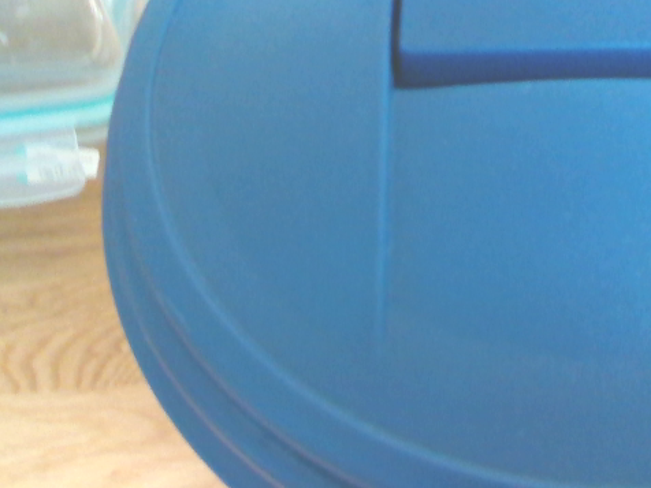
the surface at x=85, y=52 camera depth (millimeters)	338
d(the surface at x=85, y=52, the surface at x=111, y=473) (millimeters)	165
Distance (the surface at x=21, y=79, the surface at x=10, y=353) (millimeters)	108
depth reading for the surface at x=7, y=198 (millimeters)	331
the surface at x=7, y=198 to the surface at x=101, y=332 dist (millimeters)	64
distance from camera to the surface at x=21, y=79 (millimeters)	331
